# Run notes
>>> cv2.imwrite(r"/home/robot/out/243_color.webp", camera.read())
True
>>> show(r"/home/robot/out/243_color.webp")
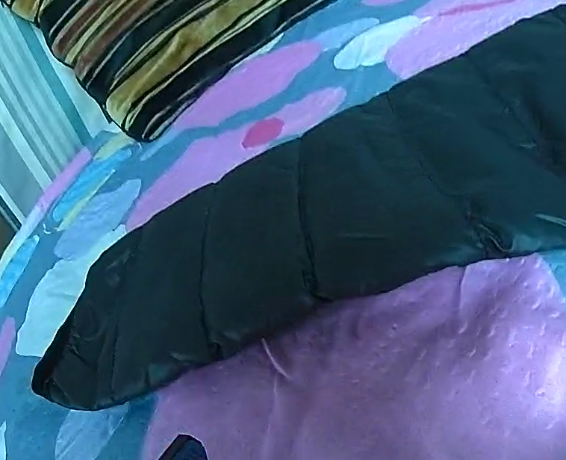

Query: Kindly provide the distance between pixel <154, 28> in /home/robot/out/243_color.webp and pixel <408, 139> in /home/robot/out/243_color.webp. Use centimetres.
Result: ~47.5 centimetres.
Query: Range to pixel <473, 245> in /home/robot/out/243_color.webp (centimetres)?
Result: ~13.4 centimetres.
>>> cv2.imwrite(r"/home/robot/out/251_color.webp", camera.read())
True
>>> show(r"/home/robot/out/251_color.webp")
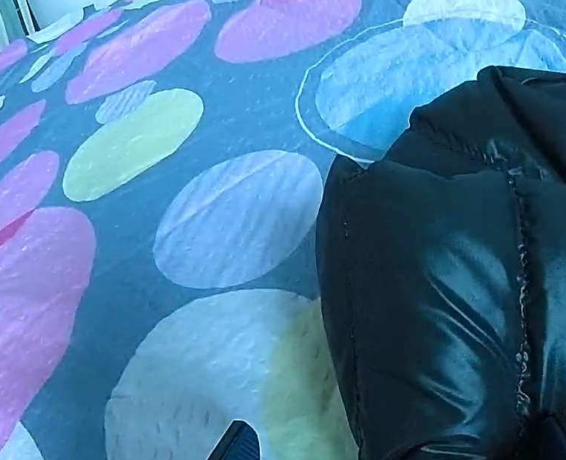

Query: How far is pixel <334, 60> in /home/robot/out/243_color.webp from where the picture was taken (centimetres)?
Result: ~38.0 centimetres.
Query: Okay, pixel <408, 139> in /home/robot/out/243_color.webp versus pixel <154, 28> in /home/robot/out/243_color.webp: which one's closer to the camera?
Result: Pixel <408, 139> in /home/robot/out/243_color.webp.
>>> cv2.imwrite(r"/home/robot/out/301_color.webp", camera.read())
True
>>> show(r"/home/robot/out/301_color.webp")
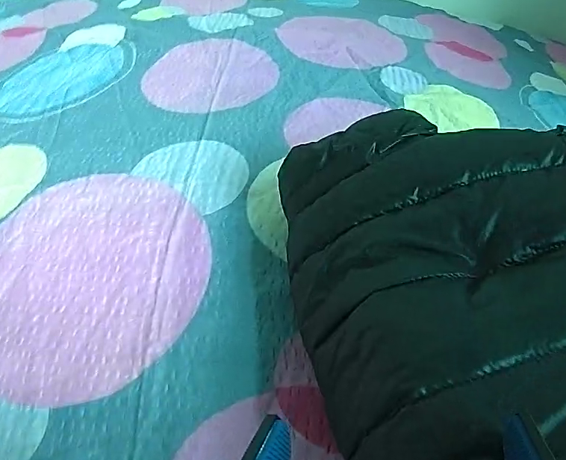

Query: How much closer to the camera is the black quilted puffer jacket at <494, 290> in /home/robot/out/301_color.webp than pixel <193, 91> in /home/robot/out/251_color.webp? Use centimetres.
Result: 15.5 centimetres.
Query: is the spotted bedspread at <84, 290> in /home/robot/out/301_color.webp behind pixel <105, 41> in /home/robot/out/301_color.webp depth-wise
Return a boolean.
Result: False
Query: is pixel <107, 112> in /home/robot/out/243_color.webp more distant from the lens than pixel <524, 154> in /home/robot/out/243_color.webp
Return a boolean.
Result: True
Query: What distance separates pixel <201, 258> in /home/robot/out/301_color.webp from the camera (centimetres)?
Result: ~26.2 centimetres.
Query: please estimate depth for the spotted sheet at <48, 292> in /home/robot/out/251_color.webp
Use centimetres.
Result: ~20.2 centimetres.
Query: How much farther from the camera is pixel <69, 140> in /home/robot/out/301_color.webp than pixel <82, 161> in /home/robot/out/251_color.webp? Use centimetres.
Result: 6.2 centimetres.
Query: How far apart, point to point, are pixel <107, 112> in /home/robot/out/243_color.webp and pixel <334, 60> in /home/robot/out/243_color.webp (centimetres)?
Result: ~34.6 centimetres.
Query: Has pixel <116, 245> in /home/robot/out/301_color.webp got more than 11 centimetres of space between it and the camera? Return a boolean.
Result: True
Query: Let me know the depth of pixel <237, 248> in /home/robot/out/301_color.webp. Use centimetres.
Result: ~27.0 centimetres.
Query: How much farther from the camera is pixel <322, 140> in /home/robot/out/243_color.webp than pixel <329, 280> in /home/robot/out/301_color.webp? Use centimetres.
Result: 3.0 centimetres.
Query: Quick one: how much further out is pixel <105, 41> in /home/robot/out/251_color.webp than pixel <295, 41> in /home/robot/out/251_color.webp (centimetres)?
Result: ~16.5 centimetres.
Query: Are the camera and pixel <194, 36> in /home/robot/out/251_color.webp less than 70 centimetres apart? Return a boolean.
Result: True
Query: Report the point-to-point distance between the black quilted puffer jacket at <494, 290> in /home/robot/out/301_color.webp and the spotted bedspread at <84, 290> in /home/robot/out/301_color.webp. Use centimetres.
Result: ~20.6 centimetres.
